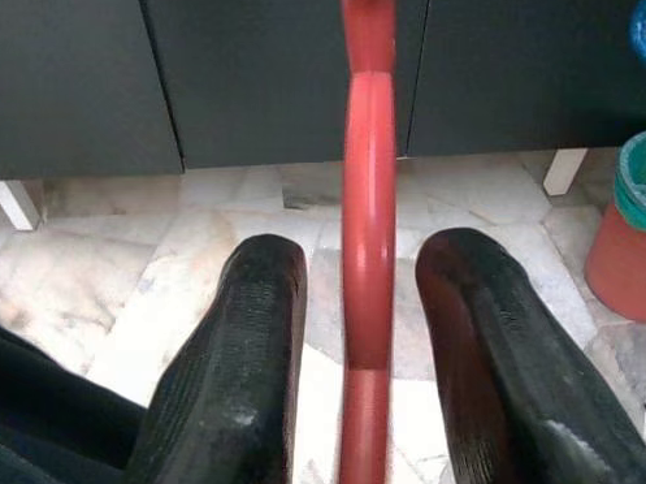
camera to point (x=489, y=377) distance pls

65 mm

point (x=96, y=245) or point (x=629, y=202) nearer to camera

point (x=629, y=202)

Point (x=585, y=367) or point (x=618, y=305): which one is nearer the camera?

point (x=585, y=367)

What's the range from the camera to point (x=12, y=223)?

1051 mm

